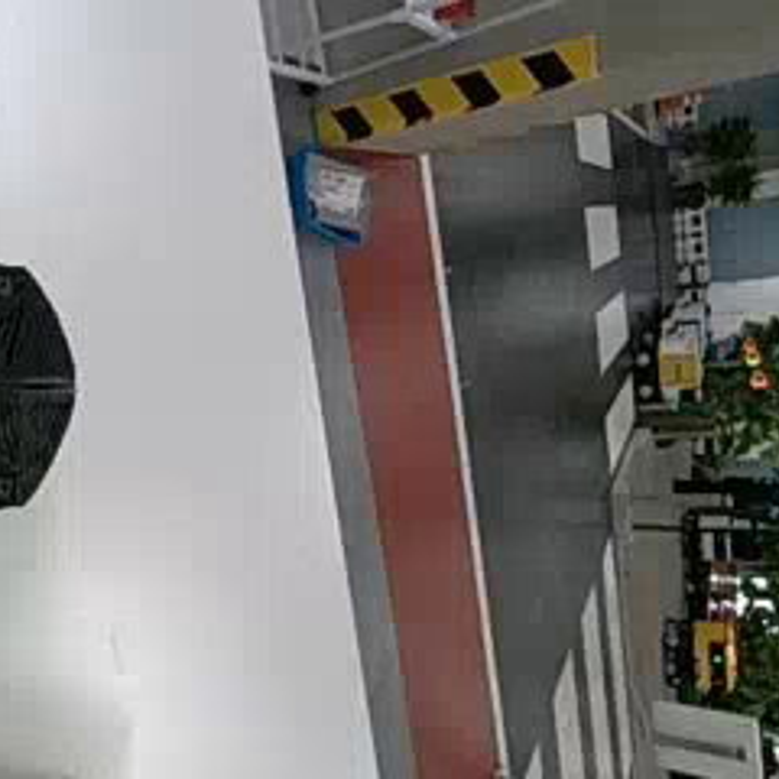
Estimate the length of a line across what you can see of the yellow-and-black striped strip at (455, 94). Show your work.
True size ≈ 78.4 cm
Edges: (318, 130), (594, 58)
Size in the image = sqrt((594 - 318)^2 + (130 - 58)^2) = 285 px
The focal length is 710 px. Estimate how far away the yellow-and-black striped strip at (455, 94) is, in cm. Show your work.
Depth = focal length * true size / size in the image = 710 * 78.4 / 285 = 195.3 cm
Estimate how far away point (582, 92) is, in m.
1.976
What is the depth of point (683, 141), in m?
11.592
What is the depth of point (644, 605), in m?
7.010
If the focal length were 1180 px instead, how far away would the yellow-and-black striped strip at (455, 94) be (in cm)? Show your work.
Depth = focal length * true size / size in the image = 1180 * 78.4 / 285 = 324.6 cm
